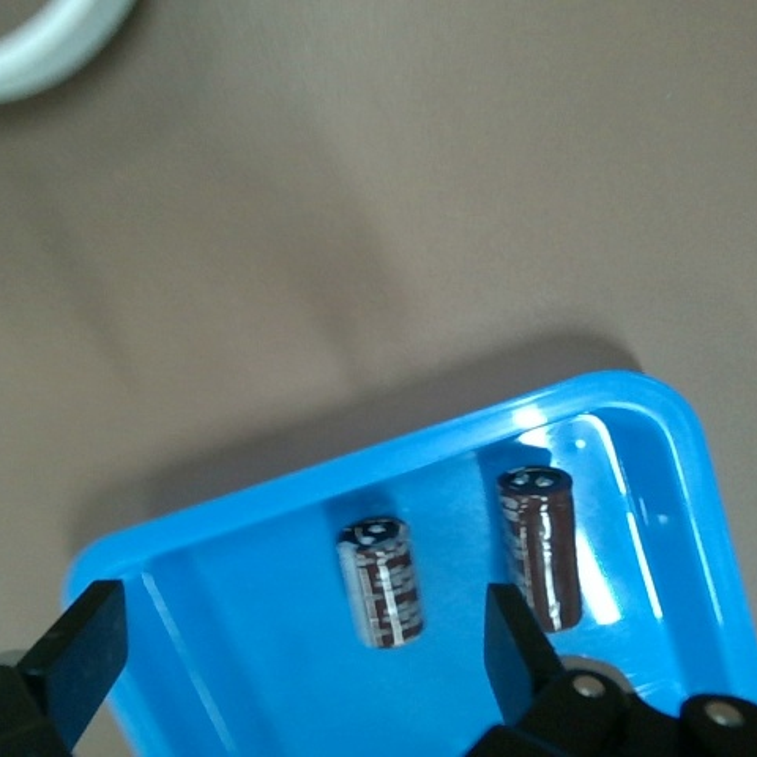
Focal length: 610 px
Operator: Could a small leftward step, from the camera's view, help line the gripper up with the dark brown capacitor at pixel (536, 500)?
Robot: no
Operator: From the camera's perspective, should a hand pushing the dark brown capacitor sideways toward the gripper start on its left or right side?
Robot: right
